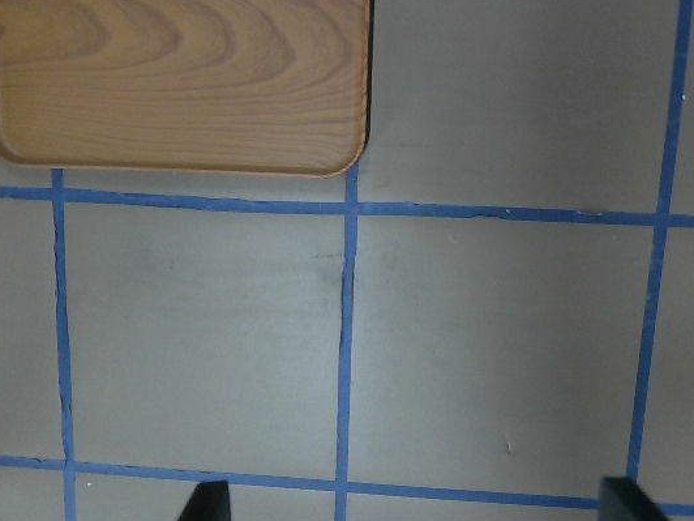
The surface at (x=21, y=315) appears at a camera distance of 519 mm.
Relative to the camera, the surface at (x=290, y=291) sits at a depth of 495 mm.
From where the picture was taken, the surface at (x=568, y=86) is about 452 mm away.
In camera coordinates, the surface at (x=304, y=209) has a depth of 484 mm.
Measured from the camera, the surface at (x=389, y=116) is 468 mm away.
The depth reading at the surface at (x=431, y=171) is 471 mm.
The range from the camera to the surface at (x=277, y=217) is 487 mm.
